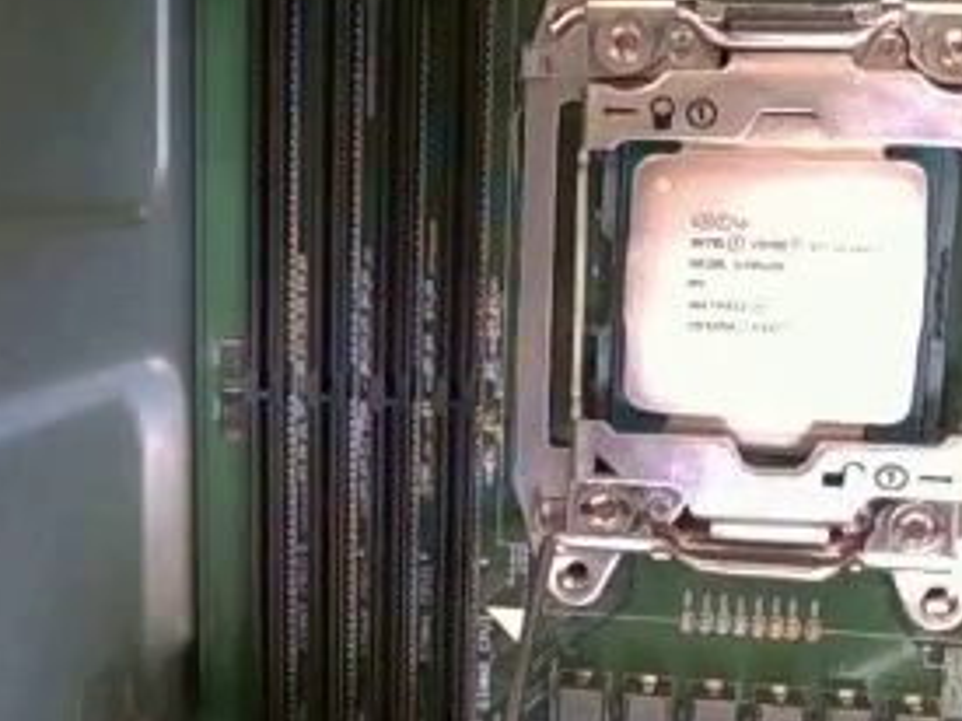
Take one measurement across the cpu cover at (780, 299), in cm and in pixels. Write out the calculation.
Real size ≈ 8.3 cm
Edge pixels: (770, 573), (791, 3)
Size in pixels = √((791 - 770)² + (573 - 3)²) = 570 px
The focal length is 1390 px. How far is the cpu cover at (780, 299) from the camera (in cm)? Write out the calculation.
Distance from the camera = focal length × real size / size in pixels = 1390 × 8.3 / 570 = 20.2 cm
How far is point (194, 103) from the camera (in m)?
0.216
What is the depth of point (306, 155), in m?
0.214
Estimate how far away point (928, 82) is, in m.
0.193
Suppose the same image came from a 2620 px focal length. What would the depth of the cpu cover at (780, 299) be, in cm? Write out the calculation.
Distance from the camera = focal length × real size / size in pixels = 2620 × 8.3 / 570 = 38.2 cm
